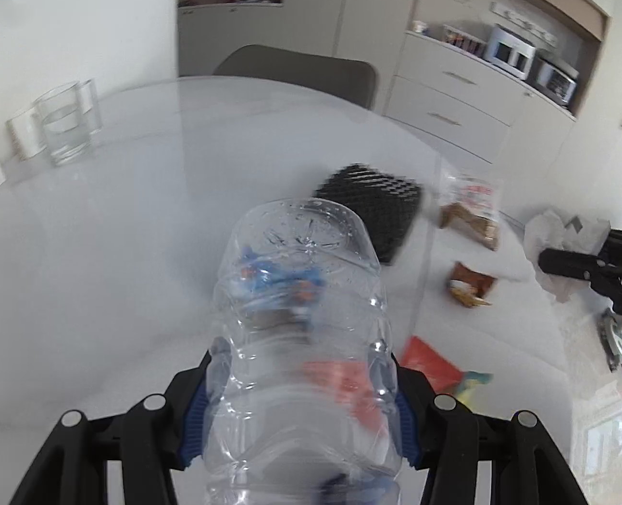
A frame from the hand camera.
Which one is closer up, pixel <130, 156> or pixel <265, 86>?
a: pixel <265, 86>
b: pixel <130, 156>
b

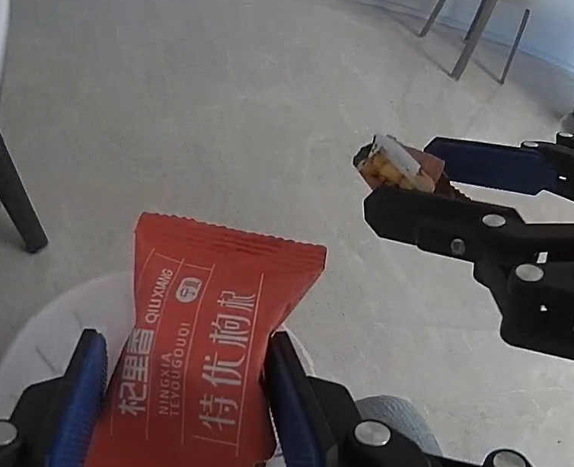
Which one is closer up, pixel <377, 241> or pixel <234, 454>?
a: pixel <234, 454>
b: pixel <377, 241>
a

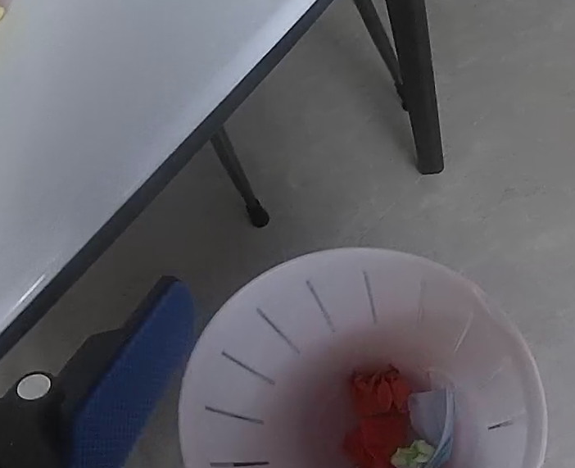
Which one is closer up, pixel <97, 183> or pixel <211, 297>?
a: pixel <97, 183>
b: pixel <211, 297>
a

